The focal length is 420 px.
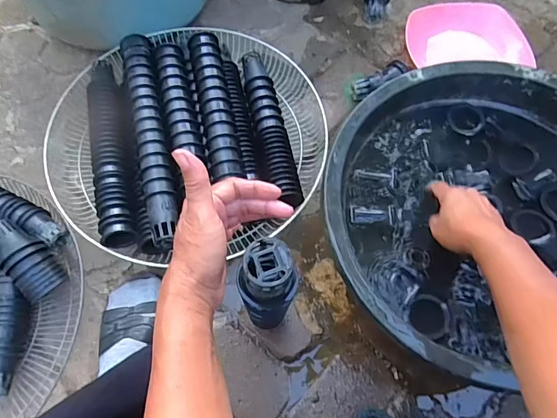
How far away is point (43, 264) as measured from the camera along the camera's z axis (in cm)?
55.3

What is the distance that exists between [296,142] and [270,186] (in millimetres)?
360

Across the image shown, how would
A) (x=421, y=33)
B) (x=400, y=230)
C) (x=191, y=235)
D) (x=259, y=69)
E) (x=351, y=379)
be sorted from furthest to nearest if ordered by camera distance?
(x=421, y=33), (x=259, y=69), (x=351, y=379), (x=400, y=230), (x=191, y=235)

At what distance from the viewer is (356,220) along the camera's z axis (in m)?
0.538

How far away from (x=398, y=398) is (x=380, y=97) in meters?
0.414

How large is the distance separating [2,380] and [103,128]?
14.53 inches

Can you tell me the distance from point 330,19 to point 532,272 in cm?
68.3

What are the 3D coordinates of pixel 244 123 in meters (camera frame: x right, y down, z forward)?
(-0.056, -0.138, 0.677)

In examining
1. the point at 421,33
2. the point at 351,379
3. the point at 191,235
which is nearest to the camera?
the point at 191,235

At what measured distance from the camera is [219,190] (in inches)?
13.70

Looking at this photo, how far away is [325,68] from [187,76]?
0.919ft

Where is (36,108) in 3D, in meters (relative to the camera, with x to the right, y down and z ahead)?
(-0.437, -0.181, 0.741)

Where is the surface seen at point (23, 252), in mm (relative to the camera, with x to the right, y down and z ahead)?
(-338, 58, 543)

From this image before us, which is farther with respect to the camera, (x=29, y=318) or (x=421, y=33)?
(x=421, y=33)

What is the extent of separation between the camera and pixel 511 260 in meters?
0.376

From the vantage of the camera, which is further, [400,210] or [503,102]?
[503,102]

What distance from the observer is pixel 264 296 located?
34.3 centimetres

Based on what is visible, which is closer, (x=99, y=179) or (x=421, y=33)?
(x=99, y=179)

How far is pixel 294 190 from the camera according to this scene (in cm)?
61.3

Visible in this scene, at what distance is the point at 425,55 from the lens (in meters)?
0.793

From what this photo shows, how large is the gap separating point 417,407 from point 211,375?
1.348ft

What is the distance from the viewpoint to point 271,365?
0.598 meters

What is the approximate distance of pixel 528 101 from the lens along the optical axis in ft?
1.988
